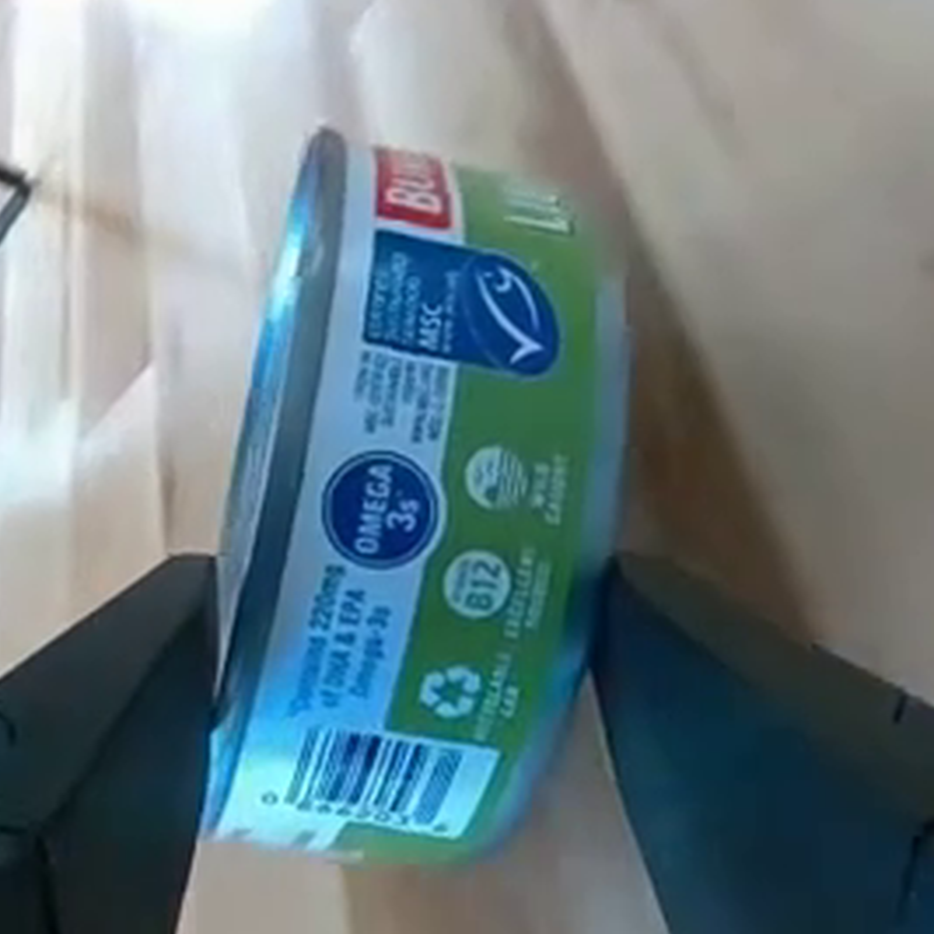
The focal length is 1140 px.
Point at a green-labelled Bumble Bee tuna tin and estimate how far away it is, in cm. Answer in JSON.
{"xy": [421, 526], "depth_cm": 10.1}
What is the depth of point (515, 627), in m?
0.103
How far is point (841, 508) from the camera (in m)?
0.129
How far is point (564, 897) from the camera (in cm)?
14.3
